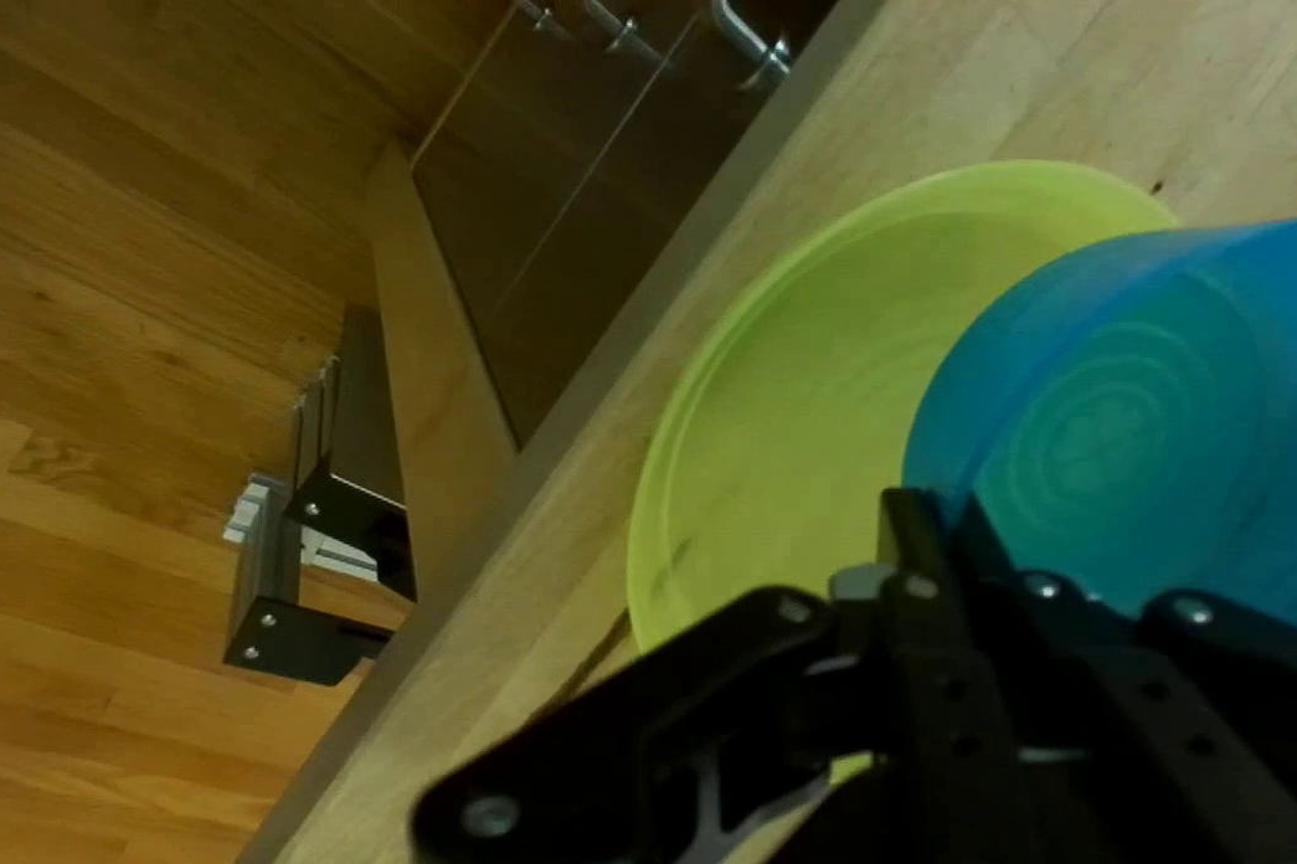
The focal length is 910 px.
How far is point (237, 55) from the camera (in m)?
0.896
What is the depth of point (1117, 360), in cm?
19.5
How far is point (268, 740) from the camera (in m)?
1.238
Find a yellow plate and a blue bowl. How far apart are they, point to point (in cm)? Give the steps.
Yellow plate: pixel (768, 459), depth: about 23.7 cm
Blue bowl: pixel (1247, 423), depth: about 20.1 cm
Gap in the image plane: about 10.6 cm
Depth gap = 23.7 - 20.1 = 3.6 cm
Distance = sqrt(gap in the image plane^2 + depth gap^2) = sqrt(10.6^2 + 3.6^2) = 11.2 cm
